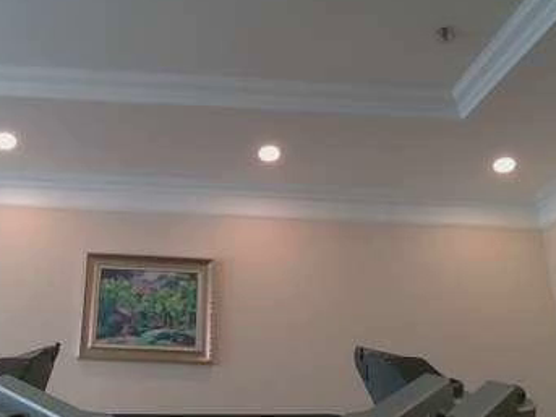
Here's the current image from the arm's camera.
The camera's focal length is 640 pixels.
foreground pick, the spot at (x=198, y=214) vs the spot at (x=444, y=104):
the spot at (x=444, y=104)
range to the spot at (x=406, y=143):
3.5 m
the spot at (x=208, y=135) camera distance:
3.4 m
the spot at (x=474, y=4) range from camera:
2.7 m
the spot at (x=419, y=164) z-depth:
3.8 m
